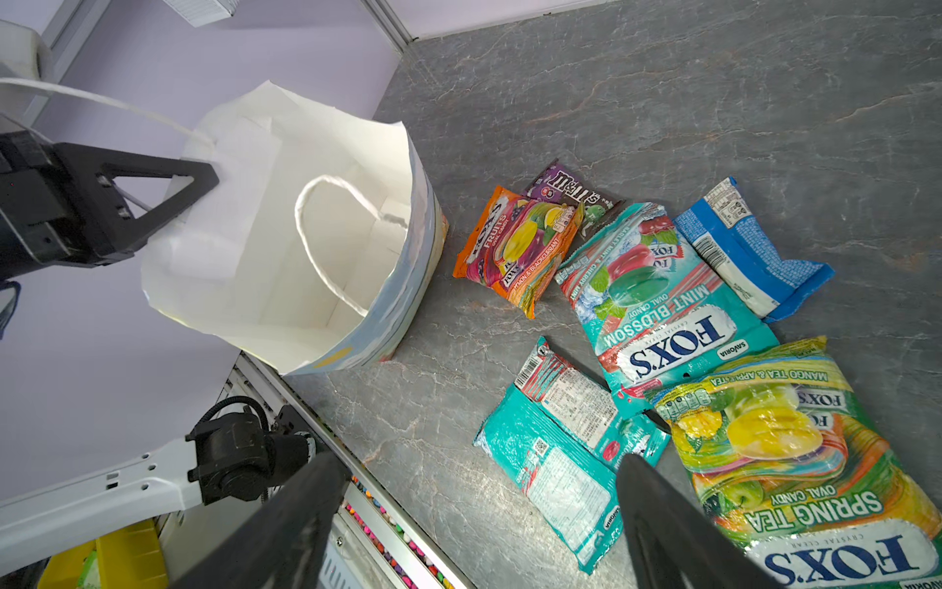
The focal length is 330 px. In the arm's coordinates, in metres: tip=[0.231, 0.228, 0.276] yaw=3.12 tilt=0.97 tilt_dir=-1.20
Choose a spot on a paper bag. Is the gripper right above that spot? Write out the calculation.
Paper bag: at (245, 286)
Where the gripper would land: (616, 450)
Gap right in the picture ≈ -0.262 m
Gap up in the picture ≈ 0.124 m
Picture right, in the arm's axes = (cos(yaw), sin(yaw)) = (cos(3.12), sin(3.12)) = (-1.000, 0.022)
Picture up, in the arm's axes = (-sin(yaw), cos(yaw)) = (-0.022, -1.000)
Move = gap right · picture right + gap up · picture up = -0.262 · (-1.000, 0.022) + 0.124 · (-0.022, -1.000) = (0.259, -0.130) m
Goal = tip + move = (0.231, 0.228) + (0.259, -0.130) = (0.490, 0.098) m
Distance to move = √(0.259² + (-0.130)²) = 0.290 m
Lined up (within 0.02 m)? 0.290 ≥ 0.02, so no
